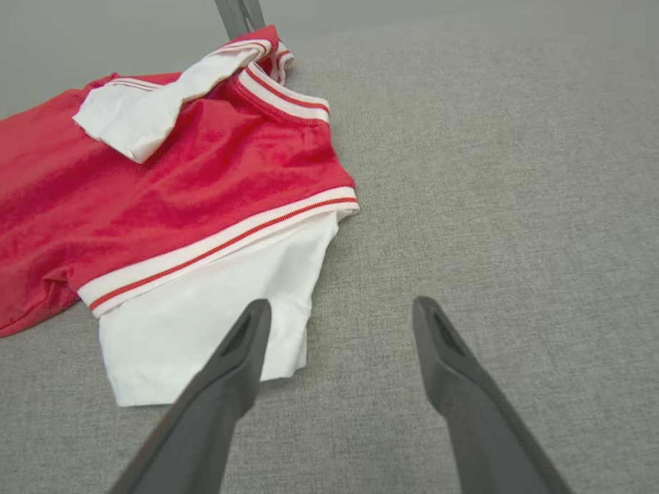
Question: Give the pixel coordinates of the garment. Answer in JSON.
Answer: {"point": [95, 207]}

